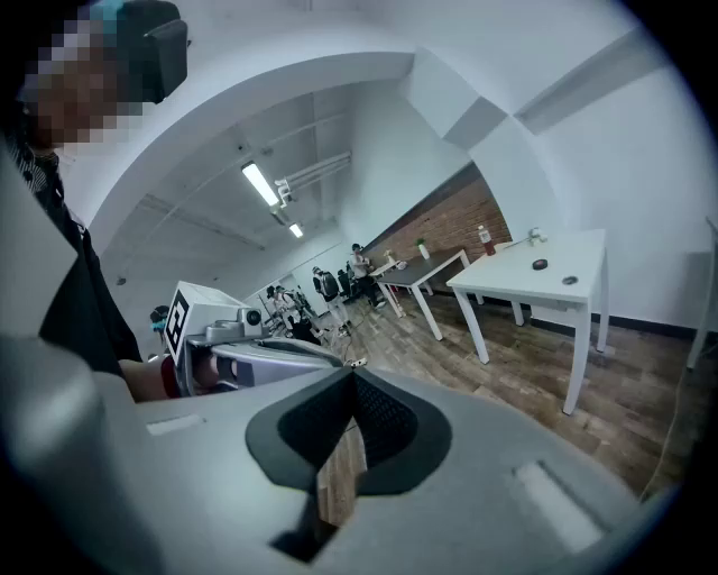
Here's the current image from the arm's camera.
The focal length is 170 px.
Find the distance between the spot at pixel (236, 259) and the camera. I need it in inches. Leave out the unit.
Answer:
180.8
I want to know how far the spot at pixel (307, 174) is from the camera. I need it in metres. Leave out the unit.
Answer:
2.466
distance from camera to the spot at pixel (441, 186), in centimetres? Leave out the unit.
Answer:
148.4
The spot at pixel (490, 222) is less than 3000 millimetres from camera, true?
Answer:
yep
